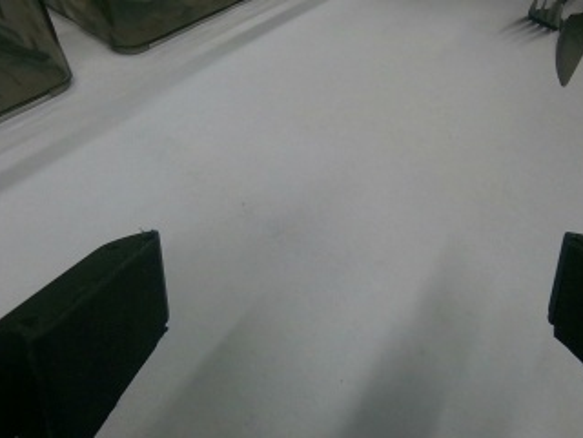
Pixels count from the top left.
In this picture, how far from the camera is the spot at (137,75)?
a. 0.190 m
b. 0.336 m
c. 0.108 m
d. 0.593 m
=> a
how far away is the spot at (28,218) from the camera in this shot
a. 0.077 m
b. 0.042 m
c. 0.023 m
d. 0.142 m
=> d
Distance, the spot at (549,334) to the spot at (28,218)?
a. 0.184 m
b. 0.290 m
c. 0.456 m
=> a
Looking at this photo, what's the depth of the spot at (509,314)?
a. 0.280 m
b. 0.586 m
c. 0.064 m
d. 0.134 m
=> d
